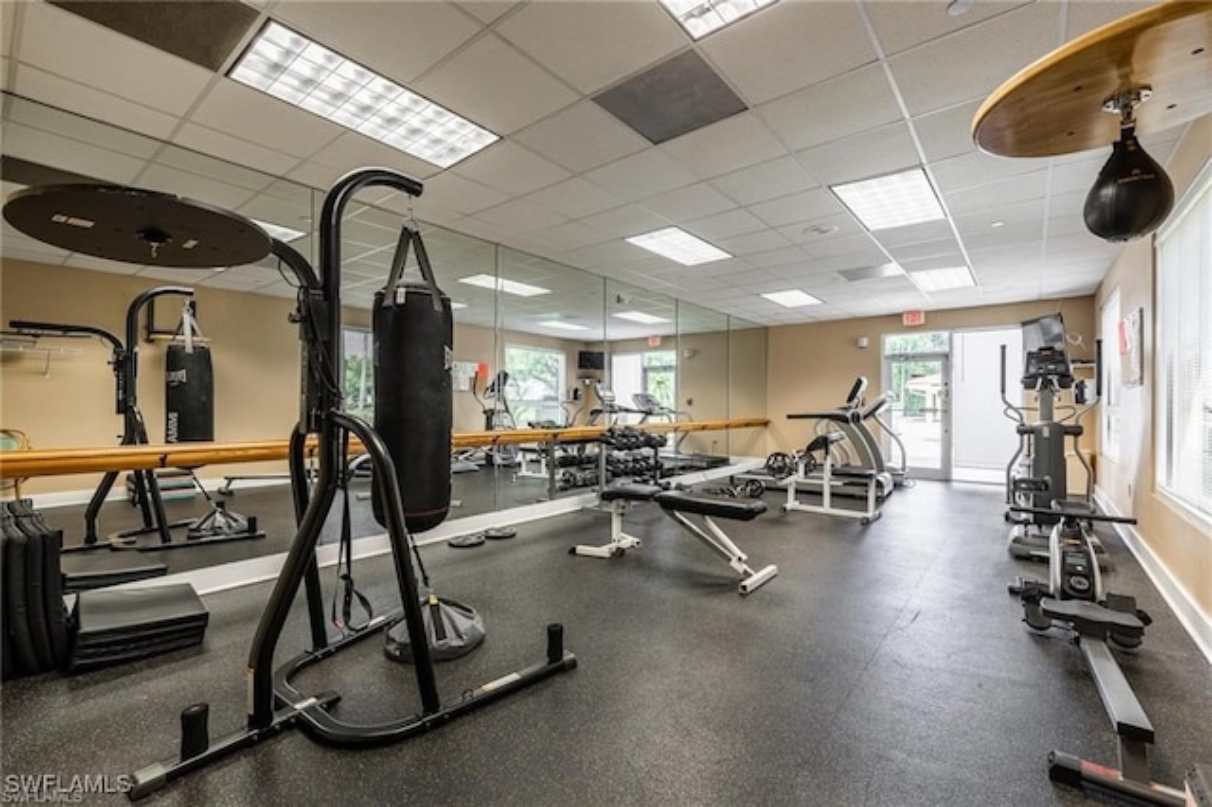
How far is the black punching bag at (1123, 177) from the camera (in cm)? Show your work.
Endpoints: (1134, 126), (1085, 226)
Physical span ≈ 33.1 cm
Span in pixels = √((1134 − 1085)² + (226 − 126)²) = 111 px
Focal length ≈ 520 px
Distance = focal length × physical span ÷ span in pixels = 520 × 33.1 ÷ 111 = 155.1 cm
